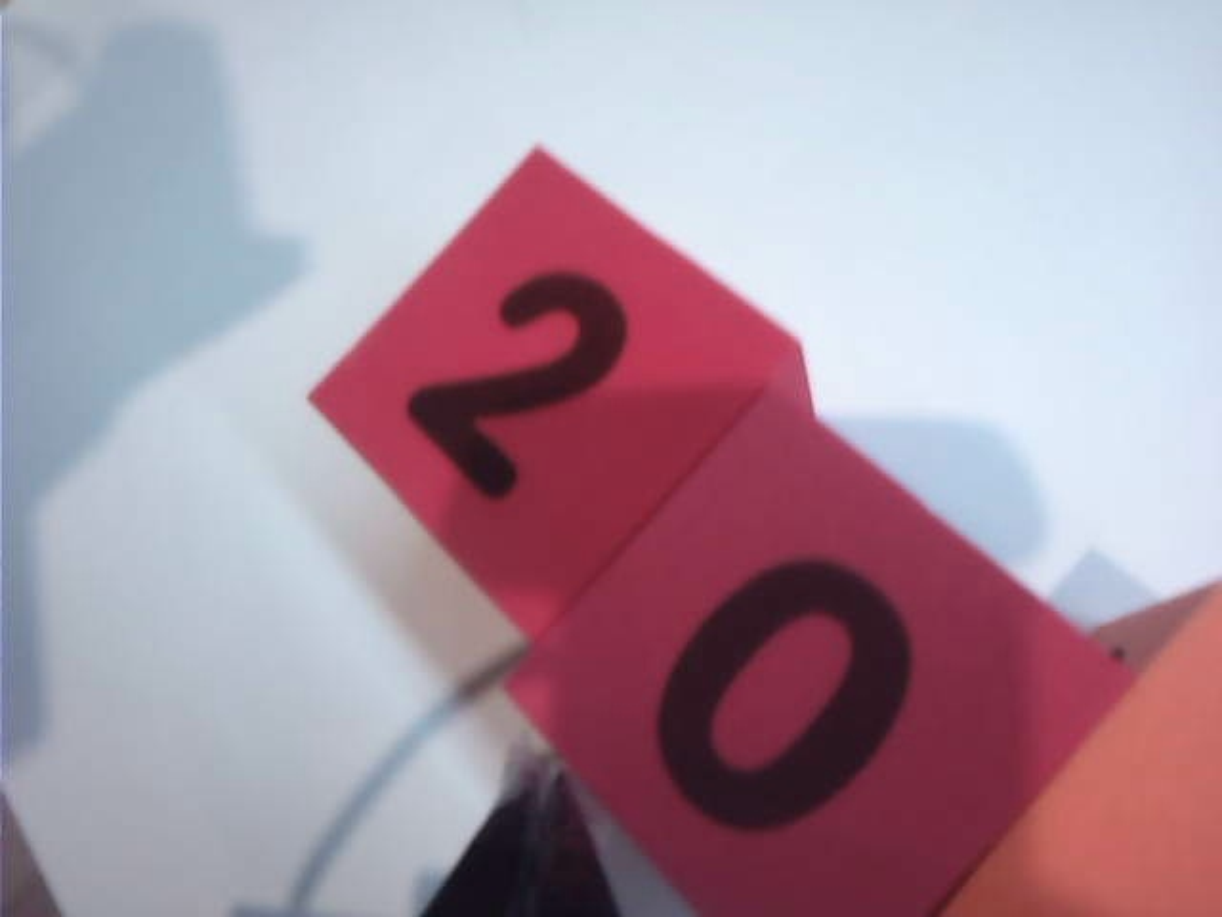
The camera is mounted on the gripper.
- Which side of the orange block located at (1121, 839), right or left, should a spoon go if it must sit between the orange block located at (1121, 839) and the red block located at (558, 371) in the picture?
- Left.
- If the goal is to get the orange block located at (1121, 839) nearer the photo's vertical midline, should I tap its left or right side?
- Right.
